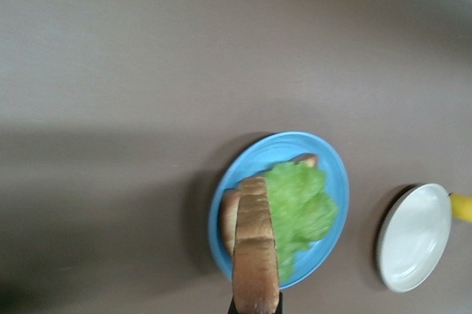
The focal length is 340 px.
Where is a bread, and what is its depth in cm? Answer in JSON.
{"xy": [255, 261], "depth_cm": 14.1}
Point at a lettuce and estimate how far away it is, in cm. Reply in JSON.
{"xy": [304, 213], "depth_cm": 41.5}
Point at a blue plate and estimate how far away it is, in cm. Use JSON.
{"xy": [274, 149], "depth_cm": 40.9}
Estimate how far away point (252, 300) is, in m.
0.132
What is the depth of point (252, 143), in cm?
39.5
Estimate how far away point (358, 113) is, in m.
0.484
